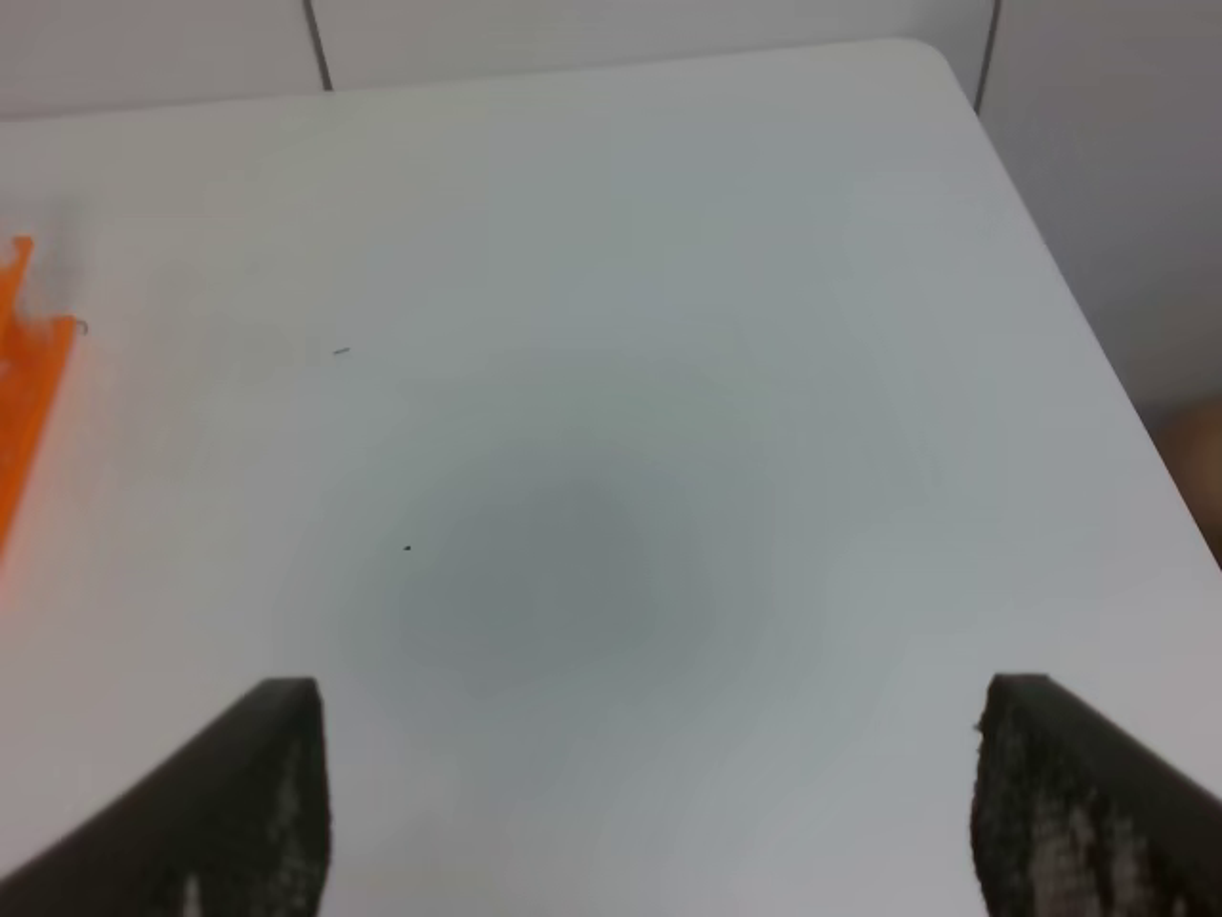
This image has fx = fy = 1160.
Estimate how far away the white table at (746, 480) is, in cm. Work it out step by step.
True size: about 47.1 cm
Edge pixels: (33, 480), (1169, 480)
Size in pixels = 1169 - 33 = 1136 px
Distance = focal length * true size / size in pixels = 1160 * 47.1 / 1136 = 48.1 cm
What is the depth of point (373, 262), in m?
0.585
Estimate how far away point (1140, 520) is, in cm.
46.3
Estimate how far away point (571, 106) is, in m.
0.672
